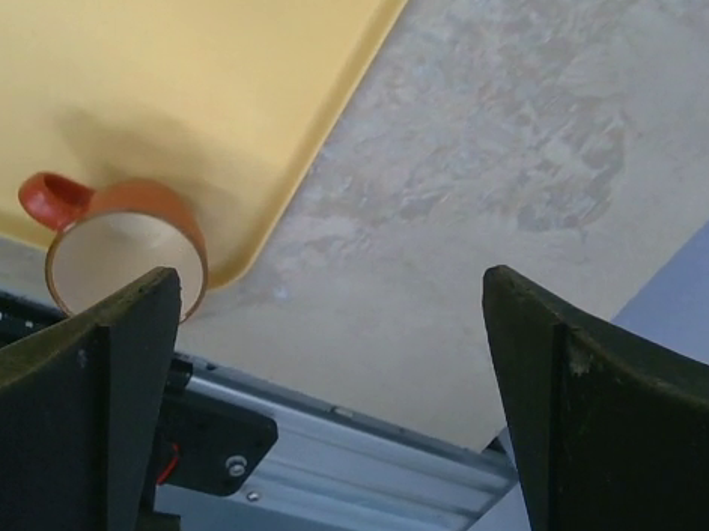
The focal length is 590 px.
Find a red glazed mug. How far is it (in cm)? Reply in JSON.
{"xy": [125, 227], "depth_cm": 23.6}
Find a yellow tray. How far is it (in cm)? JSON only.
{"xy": [169, 12], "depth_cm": 24.9}
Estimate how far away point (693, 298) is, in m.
0.379
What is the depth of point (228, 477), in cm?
39.3
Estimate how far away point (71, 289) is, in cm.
24.3
